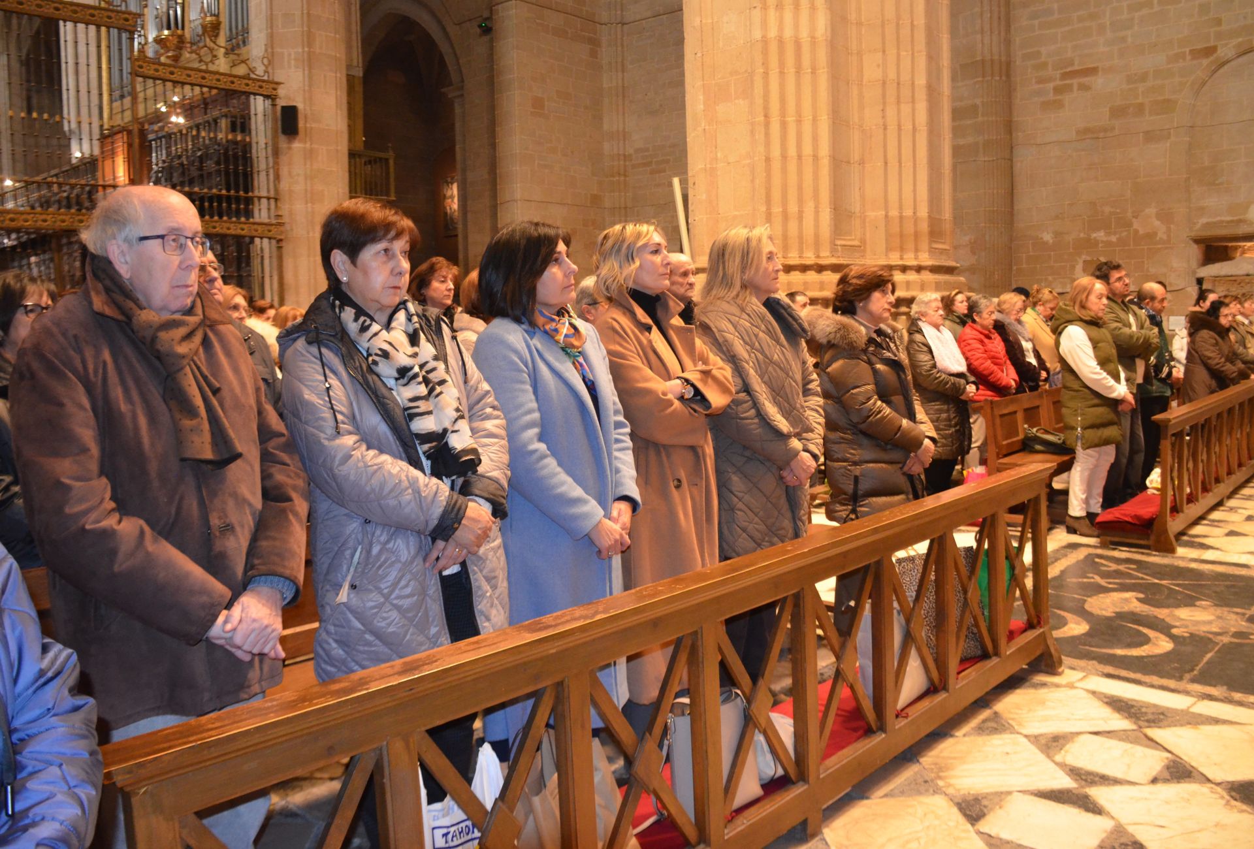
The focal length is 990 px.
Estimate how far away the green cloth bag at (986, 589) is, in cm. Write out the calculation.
Endpoints: (1006, 557), (985, 616)
Real span ≈ 23.7 cm
Span in pixels = √((1006 − 985)² + (616 − 557)²) = 63 px
Depth = focal length × real span ÷ span in pixels = 990 × 23.7 ÷ 63 = 372.4 cm
